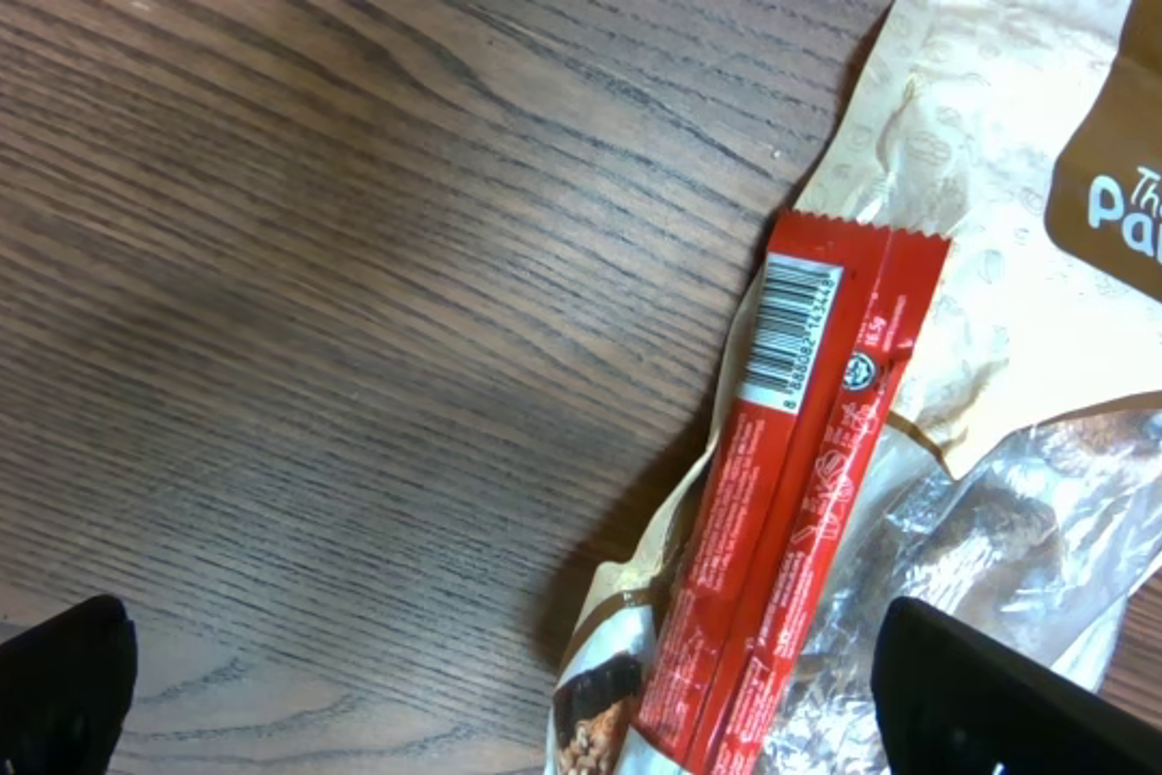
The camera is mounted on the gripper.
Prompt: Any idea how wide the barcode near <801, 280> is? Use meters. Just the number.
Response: 0.013

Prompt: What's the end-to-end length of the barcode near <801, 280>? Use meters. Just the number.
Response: 0.032

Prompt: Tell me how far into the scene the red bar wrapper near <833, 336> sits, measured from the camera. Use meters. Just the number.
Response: 0.145

